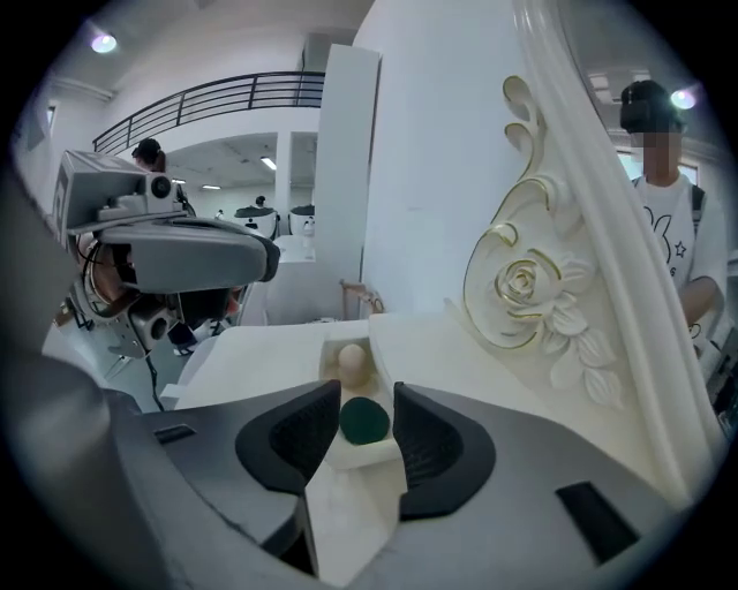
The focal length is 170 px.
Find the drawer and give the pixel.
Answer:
[367,451]

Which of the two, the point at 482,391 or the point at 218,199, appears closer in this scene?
the point at 482,391

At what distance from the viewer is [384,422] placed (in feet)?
0.54

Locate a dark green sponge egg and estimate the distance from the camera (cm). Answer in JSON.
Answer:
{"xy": [364, 421], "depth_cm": 16.5}

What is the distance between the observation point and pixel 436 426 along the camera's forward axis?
0.204 ft

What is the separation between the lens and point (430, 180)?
1.065ft

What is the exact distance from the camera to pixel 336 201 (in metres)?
0.76

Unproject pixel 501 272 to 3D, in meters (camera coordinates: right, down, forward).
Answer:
(0.133, -0.021, 0.151)

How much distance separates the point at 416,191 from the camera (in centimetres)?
38.4

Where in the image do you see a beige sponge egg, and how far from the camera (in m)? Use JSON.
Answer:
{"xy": [353, 360], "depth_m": 0.204}

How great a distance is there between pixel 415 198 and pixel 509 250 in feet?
1.02

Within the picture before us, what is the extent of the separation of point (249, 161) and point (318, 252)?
170.39 inches

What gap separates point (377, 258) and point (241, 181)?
4739 millimetres

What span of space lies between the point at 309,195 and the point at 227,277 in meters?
4.21

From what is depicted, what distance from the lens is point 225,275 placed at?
0.07 meters

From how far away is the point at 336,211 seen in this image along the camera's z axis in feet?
2.56

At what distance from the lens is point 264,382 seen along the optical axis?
21.8 cm

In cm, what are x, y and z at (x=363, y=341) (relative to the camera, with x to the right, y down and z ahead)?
(-0.8, 6.4, 22.5)

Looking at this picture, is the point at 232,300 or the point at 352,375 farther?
the point at 352,375

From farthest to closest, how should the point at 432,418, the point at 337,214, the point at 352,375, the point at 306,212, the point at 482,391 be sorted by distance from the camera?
the point at 306,212 > the point at 337,214 > the point at 352,375 > the point at 482,391 > the point at 432,418
